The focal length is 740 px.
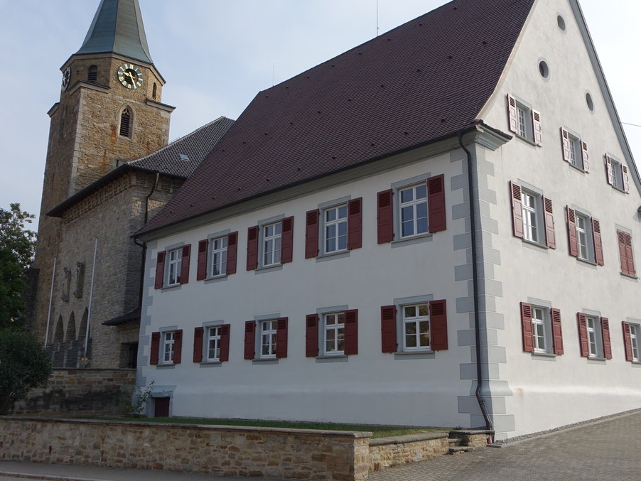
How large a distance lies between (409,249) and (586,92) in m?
8.81

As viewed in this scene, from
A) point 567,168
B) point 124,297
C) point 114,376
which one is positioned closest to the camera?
point 567,168

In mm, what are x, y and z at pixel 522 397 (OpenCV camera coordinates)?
(4036, 3130, 14899)

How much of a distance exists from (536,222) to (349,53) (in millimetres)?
10517

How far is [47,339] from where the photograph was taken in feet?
122

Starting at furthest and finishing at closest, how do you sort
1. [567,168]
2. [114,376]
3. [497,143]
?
[114,376] → [567,168] → [497,143]

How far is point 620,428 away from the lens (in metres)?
15.3

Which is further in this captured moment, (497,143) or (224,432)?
(497,143)

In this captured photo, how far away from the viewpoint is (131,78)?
4359 cm

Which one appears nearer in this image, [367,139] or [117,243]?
[367,139]

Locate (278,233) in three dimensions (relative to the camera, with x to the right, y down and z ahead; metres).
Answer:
(-1.13, -0.20, 20.31)

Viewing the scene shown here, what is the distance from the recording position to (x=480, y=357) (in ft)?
47.4

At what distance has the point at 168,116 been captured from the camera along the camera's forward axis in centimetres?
4435

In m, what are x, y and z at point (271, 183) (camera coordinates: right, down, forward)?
(-1.36, -1.59, 20.74)

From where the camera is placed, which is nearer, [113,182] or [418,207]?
[418,207]

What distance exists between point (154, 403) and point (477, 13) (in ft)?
49.3

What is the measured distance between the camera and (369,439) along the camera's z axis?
10.9 metres

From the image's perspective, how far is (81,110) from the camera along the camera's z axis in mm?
41052

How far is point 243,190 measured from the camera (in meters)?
22.0

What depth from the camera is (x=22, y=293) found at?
4159 cm

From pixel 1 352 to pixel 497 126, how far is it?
13957 mm

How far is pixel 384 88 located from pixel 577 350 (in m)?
8.73

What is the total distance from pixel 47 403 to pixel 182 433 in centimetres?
1081
